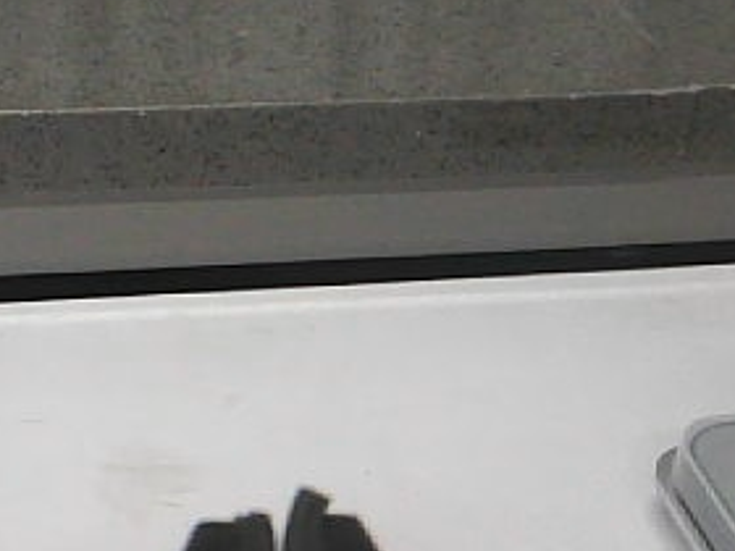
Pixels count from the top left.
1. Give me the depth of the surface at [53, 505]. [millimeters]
Roughly 471 mm.
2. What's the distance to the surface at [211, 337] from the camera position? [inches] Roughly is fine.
Roughly 22 in.
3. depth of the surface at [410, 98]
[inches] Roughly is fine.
Roughly 22 in.
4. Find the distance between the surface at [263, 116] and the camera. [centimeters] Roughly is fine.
Roughly 55 cm.
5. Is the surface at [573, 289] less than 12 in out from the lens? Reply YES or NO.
NO.
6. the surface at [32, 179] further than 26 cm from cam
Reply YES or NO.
YES.
